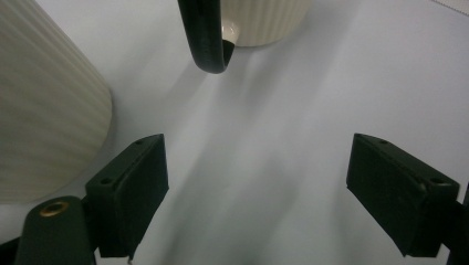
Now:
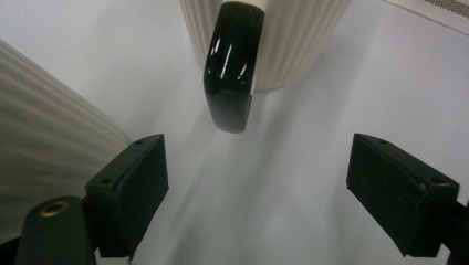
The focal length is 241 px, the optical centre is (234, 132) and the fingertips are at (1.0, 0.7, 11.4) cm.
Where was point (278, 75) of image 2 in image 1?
[260, 32]
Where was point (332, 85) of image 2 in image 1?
[316, 49]
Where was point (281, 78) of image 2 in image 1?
[264, 36]
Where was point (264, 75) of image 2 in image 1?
[247, 30]
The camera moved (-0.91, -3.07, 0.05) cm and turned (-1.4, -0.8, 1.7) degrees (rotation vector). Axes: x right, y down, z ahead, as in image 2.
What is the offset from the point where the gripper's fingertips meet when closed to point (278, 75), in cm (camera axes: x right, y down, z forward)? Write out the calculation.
Same point in image 1: (260, 32)
Lens distortion: small
With the camera's turn undone = (260, 32) rotated by (1.4, 0.8, -1.7) degrees = (261, 24)
Disparity in y = 24 - 75 = -51 px
Pixels from centre = 24 - 132 = -108 px
Depth = (focal length * move down - pixels from centre * move ahead) / disparity = (241 * (-3.07) - (-108) * 0.05) / (-51) = (-739.87 - (-5.4)) / (-51) = -734.47 / (-51) = 14.4 cm
Right of the camera = (x - centre x) * depth / focal length = (278 - 234) * 14.4 / 241 = 2.6 cm
Down from the camera = (y - centre y) * depth / focal length = (75 - 132) * 14.4 / 241 = -3.4 cm
From the fingertips = (right, down, depth) - fingertips = (2.6, -3.4, 14.4) - (1.0, 0.7, 11.4) = (1.6, -4.1, 3.0) cm
Would closing now pinch that exact spot? no
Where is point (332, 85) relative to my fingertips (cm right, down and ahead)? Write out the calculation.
Same point in image 1: (316, 49)
Lens distortion: small
With the camera's turn undone = (316, 49) rotated by (1.4, 0.8, -1.7) degrees = (318, 39)
Disparity in y = 39 - 85 = -46 px
Pixels from centre = 39 - 132 = -93 px
Depth = (focal length * move down - pixels from centre * move ahead) / disparity = (241 * (-3.07) - (-93) * 0.05) / (-46) = (-739.87 - (-4.65)) / (-46) = -735.22 / (-46) = 16.0 cm
Right of the camera = (x - centre x) * depth / focal length = (332 - 234) * 16.0 / 241 = 6.5 cm
Down from the camera = (y - centre y) * depth / focal length = (85 - 132) * 16.0 / 241 = -3.1 cm
From the fingertips = (right, down, depth) - fingertips = (6.5, -3.1, 16.0) - (1.0, 0.7, 11.4) = (5.5, -3.8, 4.6) cm
Would closing now pinch that exact spot? no
